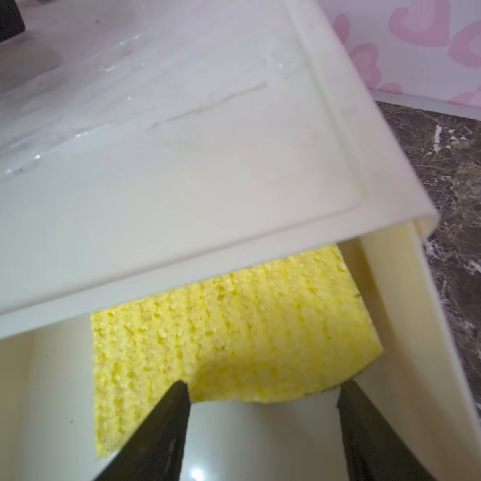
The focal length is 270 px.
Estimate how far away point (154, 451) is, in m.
0.067
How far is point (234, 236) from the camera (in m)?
0.076
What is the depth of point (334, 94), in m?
0.089
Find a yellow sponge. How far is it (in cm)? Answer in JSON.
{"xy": [265, 333], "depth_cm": 10.1}
